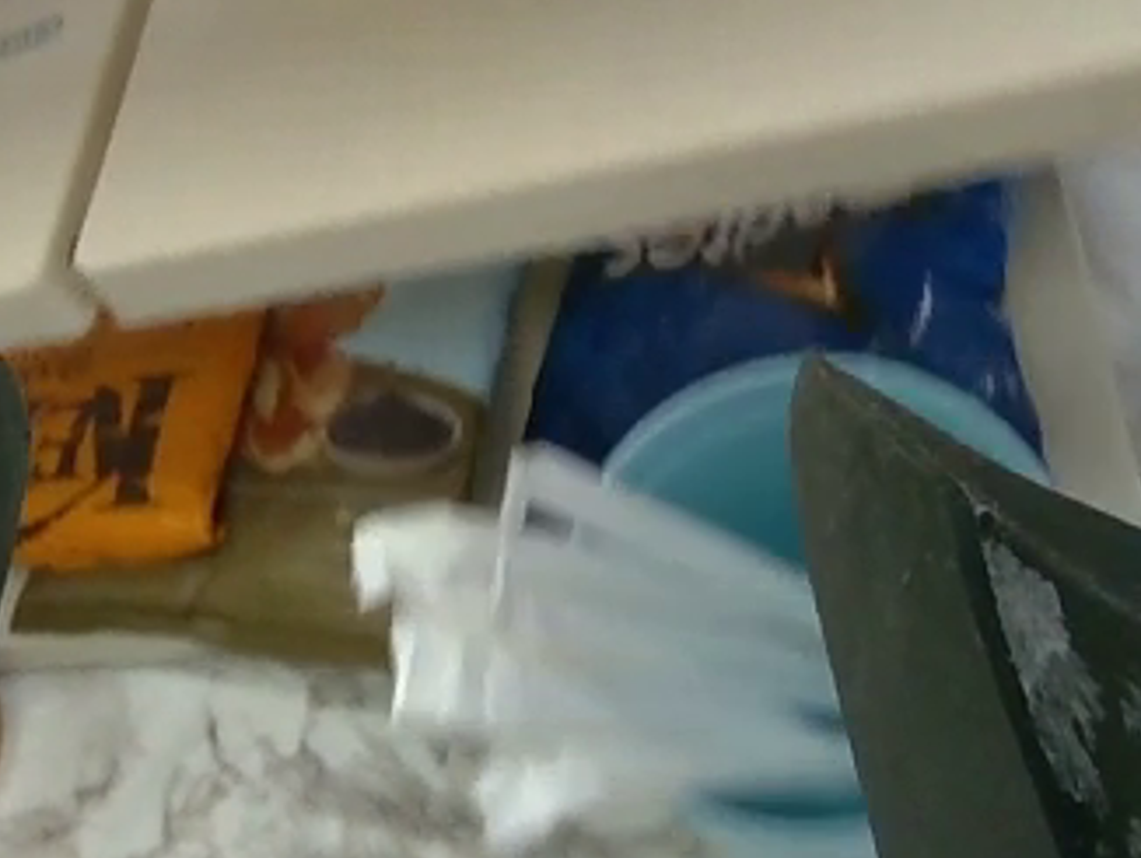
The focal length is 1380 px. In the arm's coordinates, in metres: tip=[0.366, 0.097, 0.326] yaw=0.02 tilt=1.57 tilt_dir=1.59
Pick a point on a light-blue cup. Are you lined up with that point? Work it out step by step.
Light-blue cup: at (708, 450)
Going straight down, the gripper lands at: (731, 826)
Gap right in the picture ≈ 0.004 m
Gap up in the picture ≈ 0.090 m
Picture right, in the arm's axes = (cos(yaw), sin(yaw)) = (cos(0.02), sin(0.02)) = (1.000, 0.020)
Picture up, in the arm's axes = (-sin(yaw), cos(yaw)) = (-0.020, 1.000)
Move = gap right * picture right + gap up * picture up = 0.004 * (1.000, 0.020) + 0.090 * (-0.020, 1.000) = (0.002, 0.090) m
New position = tip + move = (0.366, 0.097) + (0.002, 0.090) = (0.368, 0.187) m
Length of the move = sqrt(0.002^2 + 0.090^2) = 0.090 m
Lined up (within 0.02 m)? 0.090 >= 0.02, so no
